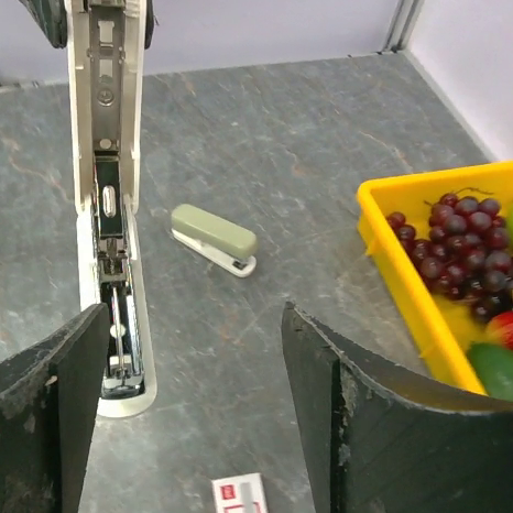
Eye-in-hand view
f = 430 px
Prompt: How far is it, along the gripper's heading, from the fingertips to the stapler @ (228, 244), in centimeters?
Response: 21.2 cm

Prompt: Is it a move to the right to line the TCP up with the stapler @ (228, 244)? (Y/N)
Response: Y

